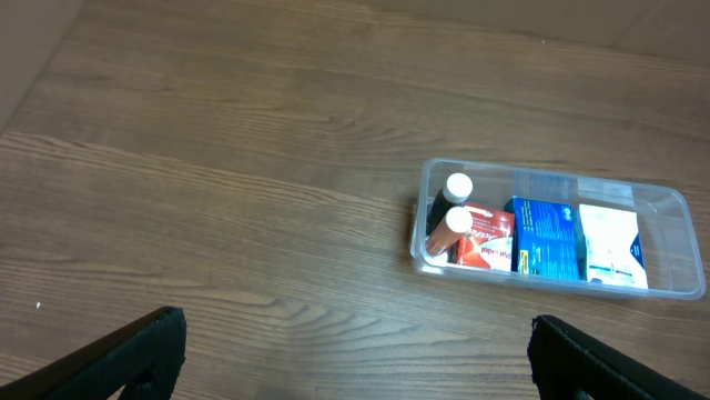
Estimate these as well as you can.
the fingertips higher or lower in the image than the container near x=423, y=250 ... lower
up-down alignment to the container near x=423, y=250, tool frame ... down: 146 mm
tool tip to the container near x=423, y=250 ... 302 mm
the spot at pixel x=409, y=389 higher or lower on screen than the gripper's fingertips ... lower
